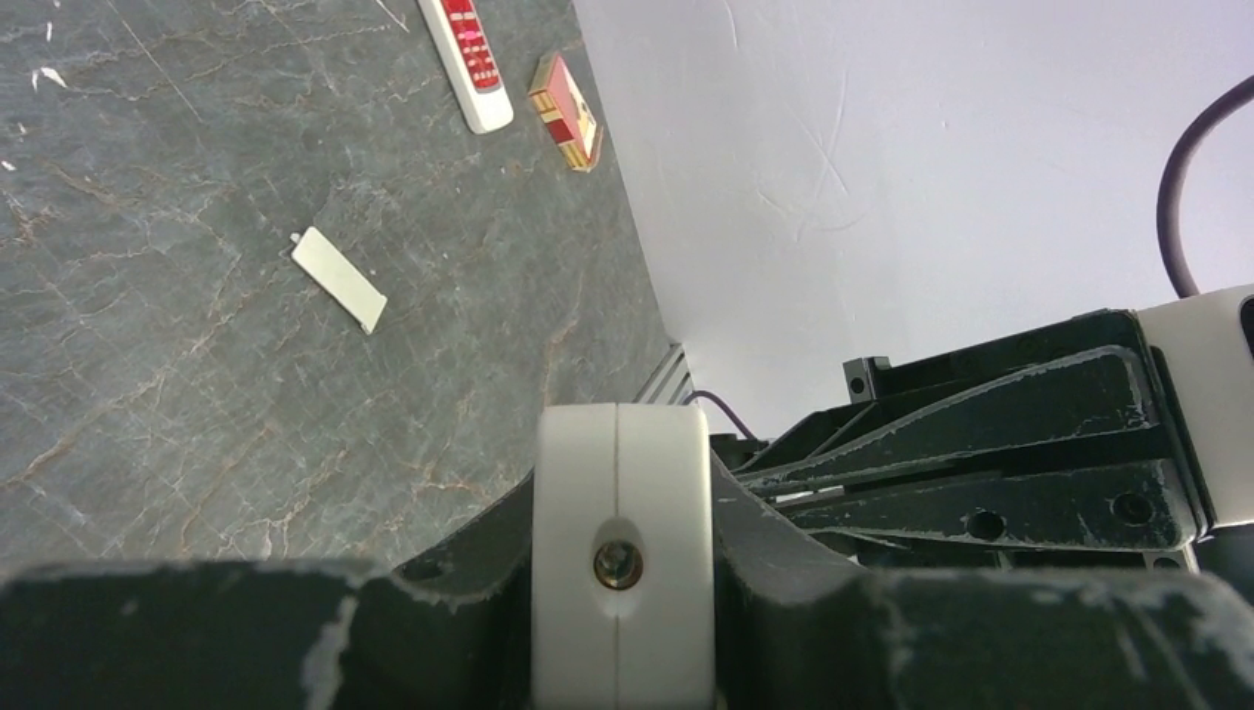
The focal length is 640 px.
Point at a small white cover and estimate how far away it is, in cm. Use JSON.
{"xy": [339, 278], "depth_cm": 34.6}
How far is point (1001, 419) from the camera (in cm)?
17.0
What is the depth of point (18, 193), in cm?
22.3
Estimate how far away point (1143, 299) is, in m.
0.704
